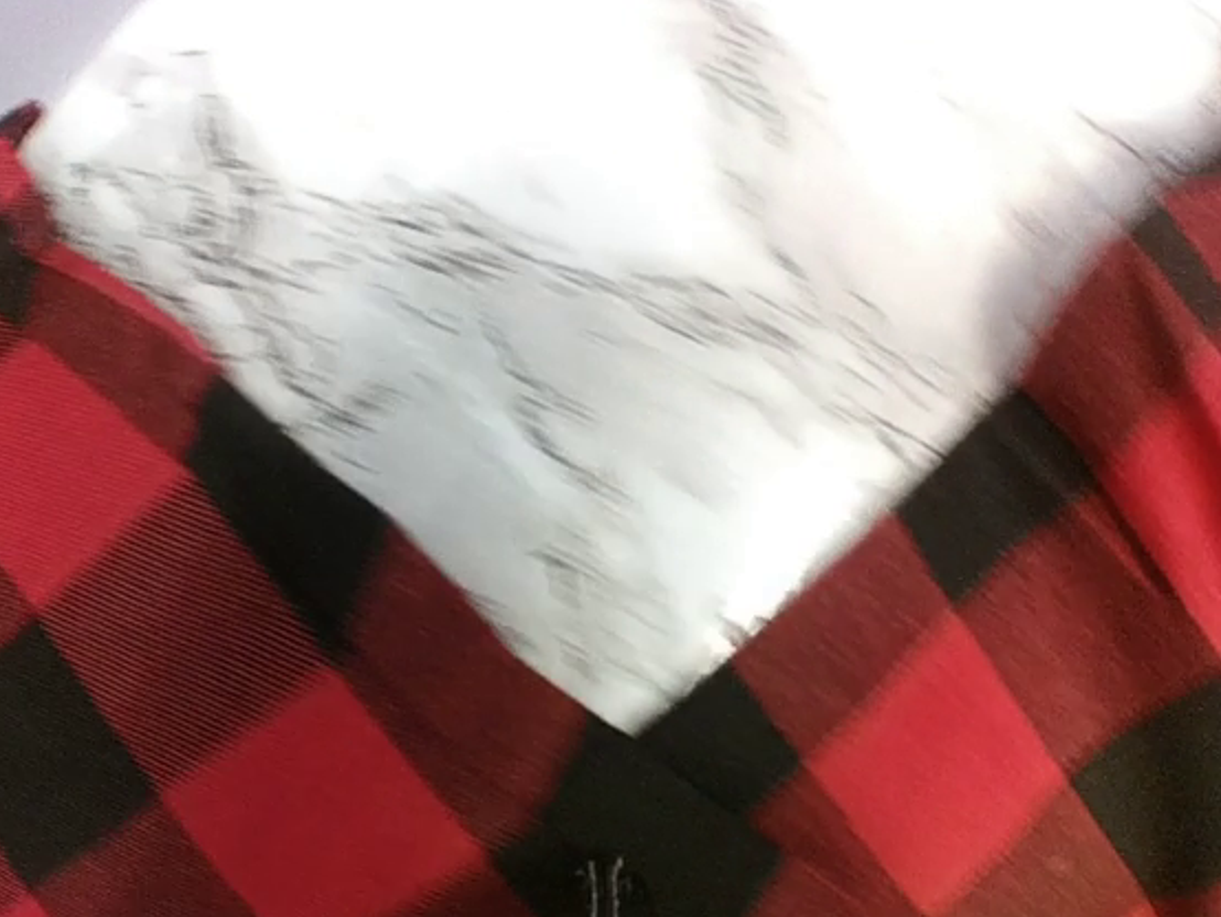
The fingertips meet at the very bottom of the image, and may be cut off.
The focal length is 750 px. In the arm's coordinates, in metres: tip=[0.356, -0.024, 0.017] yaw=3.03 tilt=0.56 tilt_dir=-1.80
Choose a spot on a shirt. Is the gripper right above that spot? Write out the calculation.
Shirt: pixel (221, 772)
Spot straight below the gripper: (602, 880)
Offset right in the image: about -0.058 m
Offset up in the image: about 0.016 m
Image right, in the arm's axes = (cos(yaw), sin(yaw)) = (cos(3.03), sin(3.03)) = (-0.994, 0.111)
Image up, in the arm's axes = (-sin(yaw), cos(yaw)) = (-0.111, -0.994)
Move = offset right * image right + offset up * image up = -0.058 * (-0.994, 0.111) + 0.016 * (-0.111, -0.994) = (0.056, -0.022) m
New position = tip + move = (0.356, -0.024) + (0.056, -0.022) = (0.412, -0.046) m
Length of the move = sqrt(0.056^2 + (-0.022)^2) = 0.060 m
Lined up (within 0.02 m)? 0.060 >= 0.02, so no
